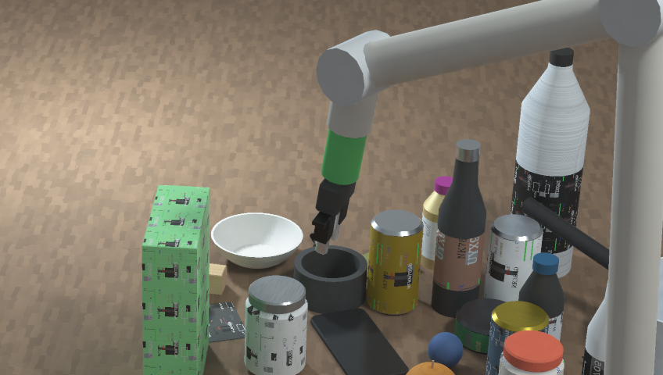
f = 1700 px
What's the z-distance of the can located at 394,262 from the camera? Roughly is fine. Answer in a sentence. The distance between the lens and the can located at 394,262 is 2.1 m.
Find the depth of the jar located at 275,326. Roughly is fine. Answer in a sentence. The camera sees the jar located at 275,326 at a depth of 2.0 m.
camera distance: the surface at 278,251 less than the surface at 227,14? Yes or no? Yes.
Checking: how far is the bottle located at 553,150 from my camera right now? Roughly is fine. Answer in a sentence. Along the camera's viewing axis, the bottle located at 553,150 is 2.2 m out.
